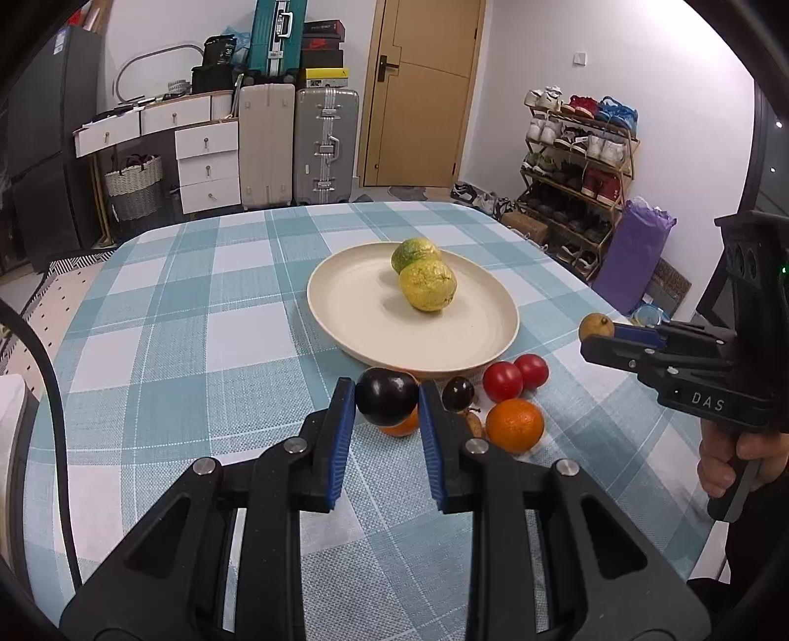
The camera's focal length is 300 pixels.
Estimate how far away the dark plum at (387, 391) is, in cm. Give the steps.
Real size ≈ 2.4 cm
Edges: (381, 426), (391, 370)
Size in the image = sqrt((391 - 381)^2 + (426 - 370)^2) = 57 px
Depth = focal length * real size / size in the image = 300 * 2.4 / 57 = 12.6 cm
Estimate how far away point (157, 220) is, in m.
1.27
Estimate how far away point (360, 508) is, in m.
0.14
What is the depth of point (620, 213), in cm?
123.1
